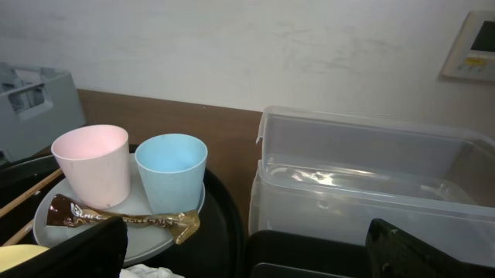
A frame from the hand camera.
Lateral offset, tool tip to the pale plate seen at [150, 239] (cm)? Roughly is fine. left 11 cm
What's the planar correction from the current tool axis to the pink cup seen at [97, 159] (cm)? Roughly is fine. left 15 cm and down 5 cm
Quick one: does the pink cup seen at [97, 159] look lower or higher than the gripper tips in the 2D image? higher
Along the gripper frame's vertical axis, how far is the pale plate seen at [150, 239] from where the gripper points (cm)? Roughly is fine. down 15 cm
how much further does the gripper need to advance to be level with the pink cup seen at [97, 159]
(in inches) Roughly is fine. 6 in
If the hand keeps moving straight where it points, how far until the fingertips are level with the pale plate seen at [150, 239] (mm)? 133 mm
